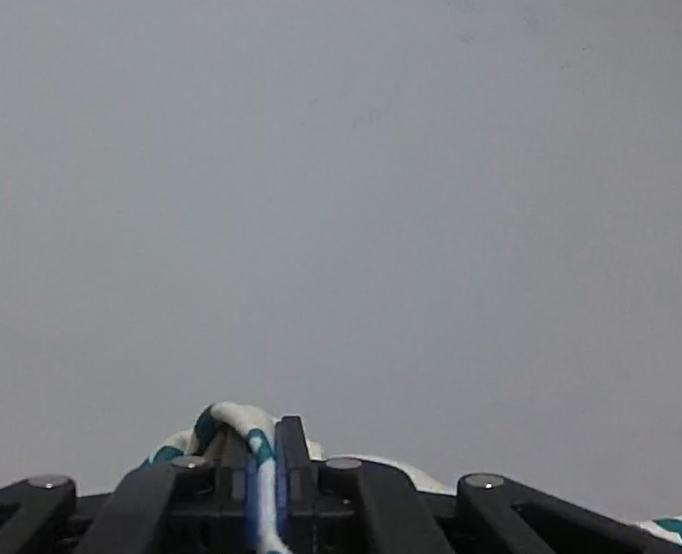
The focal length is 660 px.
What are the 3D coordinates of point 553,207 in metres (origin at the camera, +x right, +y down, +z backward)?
(0.313, -0.101, -0.922)

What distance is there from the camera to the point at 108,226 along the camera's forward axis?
74.9cm

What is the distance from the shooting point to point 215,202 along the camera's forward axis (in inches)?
31.09

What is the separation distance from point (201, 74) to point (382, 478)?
788 millimetres

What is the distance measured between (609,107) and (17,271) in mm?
917

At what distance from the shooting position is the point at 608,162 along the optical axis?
0.97 m

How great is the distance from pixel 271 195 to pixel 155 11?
30.1 cm

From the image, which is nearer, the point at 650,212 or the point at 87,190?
the point at 87,190

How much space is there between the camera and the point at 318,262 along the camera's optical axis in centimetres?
81.3

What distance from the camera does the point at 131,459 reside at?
71.6cm

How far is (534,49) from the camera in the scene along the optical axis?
0.97 metres

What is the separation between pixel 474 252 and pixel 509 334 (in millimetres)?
121

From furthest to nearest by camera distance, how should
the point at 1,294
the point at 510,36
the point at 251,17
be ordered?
the point at 510,36, the point at 251,17, the point at 1,294

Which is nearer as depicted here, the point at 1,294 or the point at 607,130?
the point at 1,294

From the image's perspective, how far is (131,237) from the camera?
0.76 metres

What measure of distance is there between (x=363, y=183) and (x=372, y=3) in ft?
0.93

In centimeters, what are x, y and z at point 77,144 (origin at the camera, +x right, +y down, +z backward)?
(-32.3, -16.6, -75.3)

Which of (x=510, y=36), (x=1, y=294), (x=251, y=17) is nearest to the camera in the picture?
(x=1, y=294)

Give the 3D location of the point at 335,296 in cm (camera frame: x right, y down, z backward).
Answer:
(-0.7, 2.4, -81.1)

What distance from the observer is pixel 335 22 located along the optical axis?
87.6cm

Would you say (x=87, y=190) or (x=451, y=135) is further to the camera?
(x=451, y=135)

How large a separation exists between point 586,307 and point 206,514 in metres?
0.90

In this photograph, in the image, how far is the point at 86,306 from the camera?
0.73 metres
